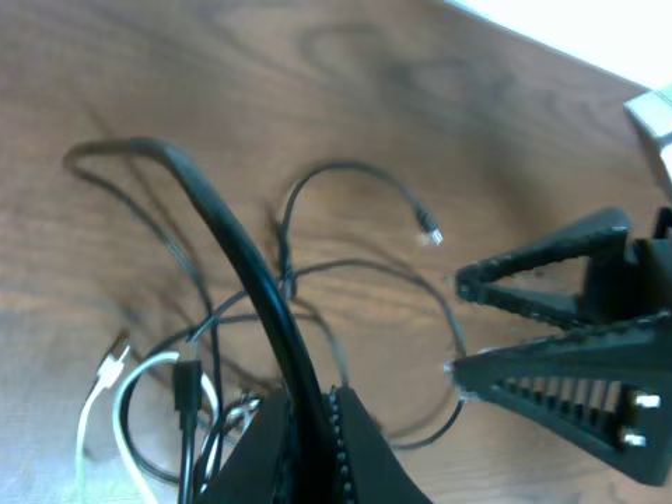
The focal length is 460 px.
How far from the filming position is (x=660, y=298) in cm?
17.2

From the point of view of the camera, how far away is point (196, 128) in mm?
345

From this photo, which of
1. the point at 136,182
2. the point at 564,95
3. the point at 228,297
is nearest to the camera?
the point at 136,182

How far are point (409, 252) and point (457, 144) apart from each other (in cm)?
13.6

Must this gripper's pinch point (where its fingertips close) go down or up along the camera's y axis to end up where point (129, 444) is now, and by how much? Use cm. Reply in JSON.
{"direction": "down", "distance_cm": 9.5}

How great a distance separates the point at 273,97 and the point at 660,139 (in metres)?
0.30

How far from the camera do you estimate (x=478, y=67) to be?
0.52 meters

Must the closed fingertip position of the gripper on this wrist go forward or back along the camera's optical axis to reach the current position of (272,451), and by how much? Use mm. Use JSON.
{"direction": "back", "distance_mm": 29}

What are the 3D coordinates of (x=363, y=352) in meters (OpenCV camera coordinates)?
(0.023, 0.086, 0.393)

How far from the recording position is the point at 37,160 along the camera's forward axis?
11.34 inches

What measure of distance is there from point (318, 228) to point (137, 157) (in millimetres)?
152

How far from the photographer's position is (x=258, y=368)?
1.133 feet

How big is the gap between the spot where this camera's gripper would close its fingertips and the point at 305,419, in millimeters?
14

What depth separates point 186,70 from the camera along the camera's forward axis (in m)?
0.35

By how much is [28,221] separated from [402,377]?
1.038 feet

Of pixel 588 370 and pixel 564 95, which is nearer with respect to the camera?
pixel 588 370

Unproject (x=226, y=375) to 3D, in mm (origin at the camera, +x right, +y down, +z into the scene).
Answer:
(-82, 92, 332)

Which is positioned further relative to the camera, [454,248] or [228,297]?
[454,248]

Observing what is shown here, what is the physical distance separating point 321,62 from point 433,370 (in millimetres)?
301

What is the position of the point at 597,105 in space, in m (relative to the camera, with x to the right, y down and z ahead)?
(0.351, -0.197, 0.626)

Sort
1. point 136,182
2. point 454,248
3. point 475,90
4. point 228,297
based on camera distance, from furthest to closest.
point 475,90
point 454,248
point 228,297
point 136,182

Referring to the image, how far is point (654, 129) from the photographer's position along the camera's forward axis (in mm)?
147

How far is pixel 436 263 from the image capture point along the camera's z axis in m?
0.45

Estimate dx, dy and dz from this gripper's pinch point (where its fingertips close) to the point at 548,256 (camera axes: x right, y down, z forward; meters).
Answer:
(0.100, -0.032, 0.113)

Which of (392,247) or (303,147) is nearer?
(303,147)

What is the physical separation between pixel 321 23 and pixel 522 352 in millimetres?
358

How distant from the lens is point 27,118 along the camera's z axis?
288 millimetres
